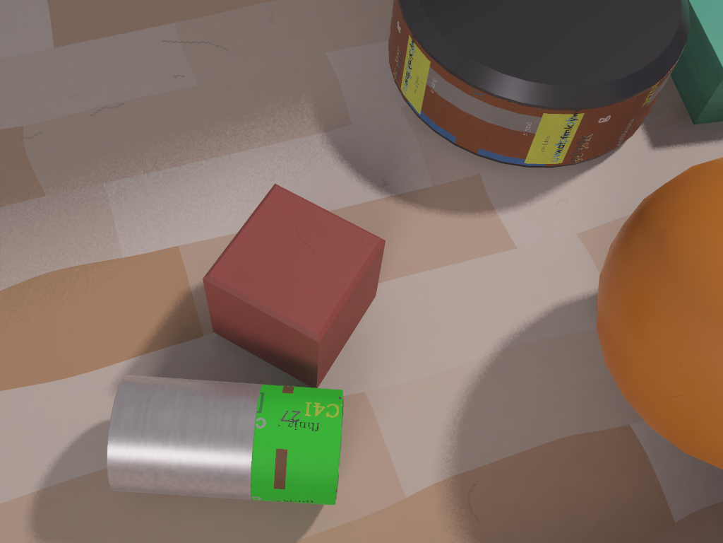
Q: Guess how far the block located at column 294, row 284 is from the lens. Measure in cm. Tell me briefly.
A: 19.8 centimetres or so.
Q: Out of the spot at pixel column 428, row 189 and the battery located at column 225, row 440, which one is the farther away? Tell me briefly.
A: The spot at pixel column 428, row 189 is the more distant one.
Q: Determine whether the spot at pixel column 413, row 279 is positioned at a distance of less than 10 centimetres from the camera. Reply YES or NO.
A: NO
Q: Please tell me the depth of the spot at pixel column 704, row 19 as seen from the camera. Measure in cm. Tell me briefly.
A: Around 25.9 centimetres.
